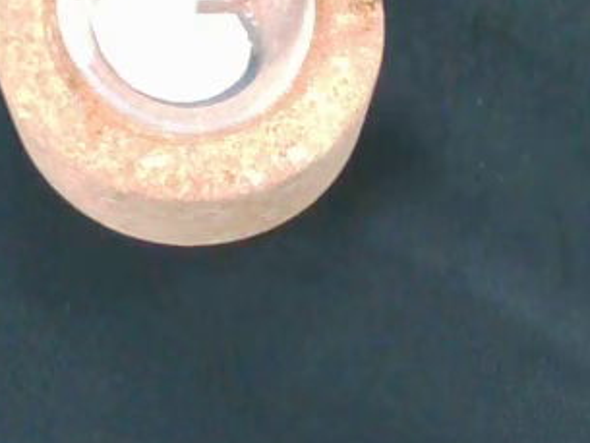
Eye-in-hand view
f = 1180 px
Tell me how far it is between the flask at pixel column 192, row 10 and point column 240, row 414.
around 0.082 meters
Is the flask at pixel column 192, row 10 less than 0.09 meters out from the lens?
no
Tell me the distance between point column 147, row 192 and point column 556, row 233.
around 0.094 meters
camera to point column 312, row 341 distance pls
around 0.250 meters
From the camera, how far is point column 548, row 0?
around 0.284 meters
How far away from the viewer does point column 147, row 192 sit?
around 0.228 meters
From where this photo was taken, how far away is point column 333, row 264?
around 0.257 meters
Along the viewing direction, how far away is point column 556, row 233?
around 0.264 meters
